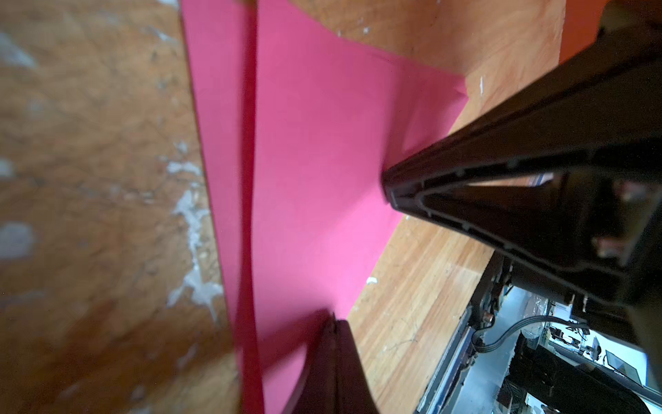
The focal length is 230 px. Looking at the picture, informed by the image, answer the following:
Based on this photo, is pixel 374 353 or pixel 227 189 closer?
pixel 227 189

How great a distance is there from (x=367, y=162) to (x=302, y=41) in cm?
4.3

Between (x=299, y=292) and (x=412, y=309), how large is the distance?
99mm

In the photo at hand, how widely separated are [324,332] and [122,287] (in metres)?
0.06

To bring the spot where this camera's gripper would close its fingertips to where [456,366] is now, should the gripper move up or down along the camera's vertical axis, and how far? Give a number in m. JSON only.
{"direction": "down", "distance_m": 0.114}

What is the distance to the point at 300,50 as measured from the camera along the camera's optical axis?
6.3 centimetres

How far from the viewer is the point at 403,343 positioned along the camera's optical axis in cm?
14.8

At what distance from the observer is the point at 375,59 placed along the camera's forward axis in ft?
0.27

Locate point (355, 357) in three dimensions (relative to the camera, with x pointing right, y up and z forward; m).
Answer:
(0.007, -0.046, 0.073)

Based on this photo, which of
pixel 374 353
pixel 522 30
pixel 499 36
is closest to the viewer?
pixel 374 353

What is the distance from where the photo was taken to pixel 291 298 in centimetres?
7.7

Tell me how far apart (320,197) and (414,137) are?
60mm

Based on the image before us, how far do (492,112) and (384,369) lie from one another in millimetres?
135

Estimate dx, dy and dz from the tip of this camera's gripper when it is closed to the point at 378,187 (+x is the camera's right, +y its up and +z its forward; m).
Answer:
(0.019, 0.056, 0.002)

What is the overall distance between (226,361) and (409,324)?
11.8 cm

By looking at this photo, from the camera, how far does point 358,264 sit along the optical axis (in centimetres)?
9.8

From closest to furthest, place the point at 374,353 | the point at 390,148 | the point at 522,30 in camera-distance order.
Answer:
the point at 390,148 → the point at 374,353 → the point at 522,30

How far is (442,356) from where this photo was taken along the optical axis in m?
0.21

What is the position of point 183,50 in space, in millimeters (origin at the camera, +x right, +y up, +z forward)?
(-31, 30, 48)

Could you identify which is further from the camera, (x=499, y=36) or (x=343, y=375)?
(x=499, y=36)

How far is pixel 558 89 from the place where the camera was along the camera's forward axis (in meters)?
0.06

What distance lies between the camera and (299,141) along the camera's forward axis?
0.223 feet

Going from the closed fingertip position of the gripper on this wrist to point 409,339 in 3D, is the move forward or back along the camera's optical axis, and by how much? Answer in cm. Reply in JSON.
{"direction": "forward", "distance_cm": 5.8}

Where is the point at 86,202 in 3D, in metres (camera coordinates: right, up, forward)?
(-0.046, 0.000, 0.043)

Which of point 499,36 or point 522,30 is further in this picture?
point 522,30

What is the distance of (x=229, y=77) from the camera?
0.176 feet

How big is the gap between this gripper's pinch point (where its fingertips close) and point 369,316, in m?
0.03
